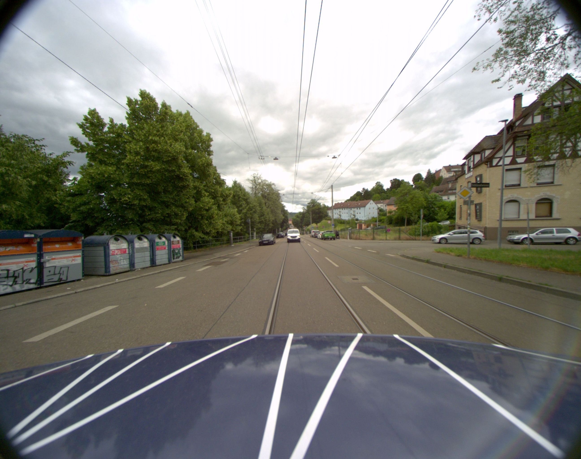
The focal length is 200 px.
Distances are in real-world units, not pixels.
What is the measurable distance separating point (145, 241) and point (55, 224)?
883 cm

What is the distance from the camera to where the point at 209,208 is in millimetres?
19422

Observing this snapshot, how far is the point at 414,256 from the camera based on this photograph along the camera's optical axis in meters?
11.5

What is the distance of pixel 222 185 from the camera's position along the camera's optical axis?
2260cm

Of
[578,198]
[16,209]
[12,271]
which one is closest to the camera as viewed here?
[12,271]

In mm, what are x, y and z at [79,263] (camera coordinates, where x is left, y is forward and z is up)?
(7928, 7619, -1190)

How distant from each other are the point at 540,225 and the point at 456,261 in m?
20.1

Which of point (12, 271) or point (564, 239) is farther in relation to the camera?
point (564, 239)

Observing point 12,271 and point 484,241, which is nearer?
point 12,271

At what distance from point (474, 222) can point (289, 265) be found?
90.9 ft

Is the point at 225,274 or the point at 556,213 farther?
the point at 556,213

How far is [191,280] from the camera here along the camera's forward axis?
789cm

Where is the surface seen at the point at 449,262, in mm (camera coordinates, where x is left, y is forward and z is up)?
(-6871, 8910, -1325)

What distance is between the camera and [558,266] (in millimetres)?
6409

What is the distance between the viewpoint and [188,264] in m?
12.0

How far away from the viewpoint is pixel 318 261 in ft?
36.0

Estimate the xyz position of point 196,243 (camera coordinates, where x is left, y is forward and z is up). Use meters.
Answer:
(9.38, 20.06, -1.15)

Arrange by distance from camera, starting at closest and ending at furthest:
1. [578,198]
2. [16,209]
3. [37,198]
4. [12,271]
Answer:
[12,271]
[16,209]
[37,198]
[578,198]

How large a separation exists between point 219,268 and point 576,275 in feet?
41.1

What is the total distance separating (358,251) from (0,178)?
17409mm

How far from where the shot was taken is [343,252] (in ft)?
50.9

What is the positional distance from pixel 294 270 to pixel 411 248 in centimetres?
1323

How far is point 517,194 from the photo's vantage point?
20433 mm
